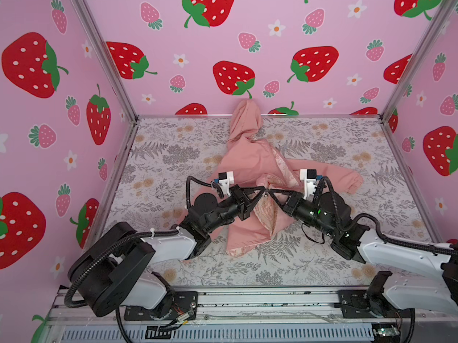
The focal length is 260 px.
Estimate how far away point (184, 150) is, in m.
1.117
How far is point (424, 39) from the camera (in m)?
0.967
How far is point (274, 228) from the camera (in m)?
0.834
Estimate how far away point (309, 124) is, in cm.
121.4
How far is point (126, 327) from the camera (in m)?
0.724
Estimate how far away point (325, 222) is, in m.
0.649
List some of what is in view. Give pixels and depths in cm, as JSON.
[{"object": "aluminium base rail frame", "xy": [260, 315], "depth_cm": 74.5}]
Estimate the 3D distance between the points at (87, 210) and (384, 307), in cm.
96.7
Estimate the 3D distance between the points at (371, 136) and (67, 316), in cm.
125.7
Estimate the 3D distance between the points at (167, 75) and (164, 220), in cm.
58.4
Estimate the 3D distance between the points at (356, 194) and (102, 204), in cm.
96.1
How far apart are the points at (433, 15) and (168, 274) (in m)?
1.233
